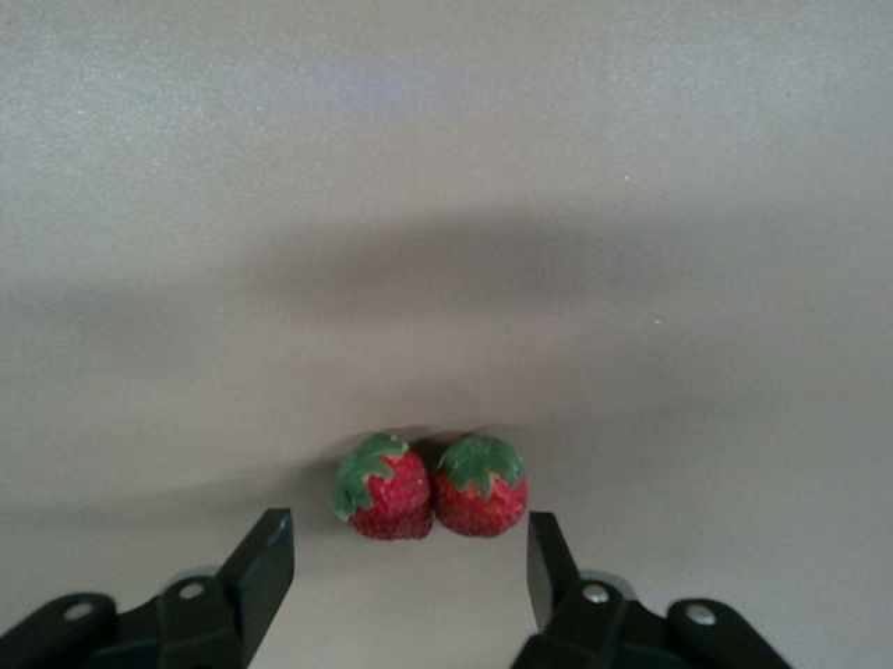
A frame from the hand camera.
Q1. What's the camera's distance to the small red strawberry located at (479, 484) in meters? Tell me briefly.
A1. Roughly 0.165 metres.

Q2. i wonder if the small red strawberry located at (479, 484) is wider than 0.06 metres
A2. no

